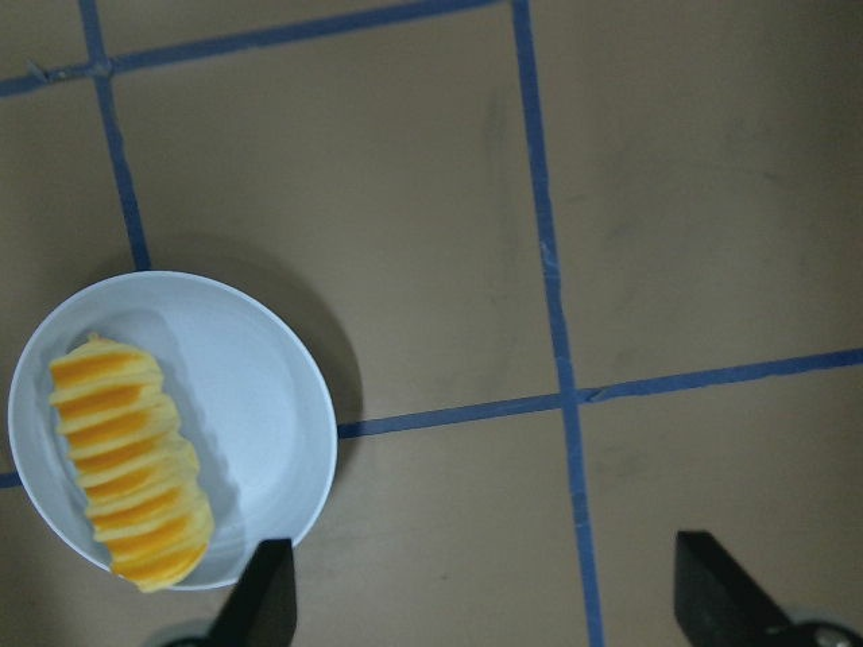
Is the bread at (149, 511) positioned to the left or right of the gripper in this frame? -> Left.
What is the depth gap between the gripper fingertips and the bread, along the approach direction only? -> 19.2cm.
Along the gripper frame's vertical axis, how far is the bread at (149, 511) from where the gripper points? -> Down: 7.2cm.
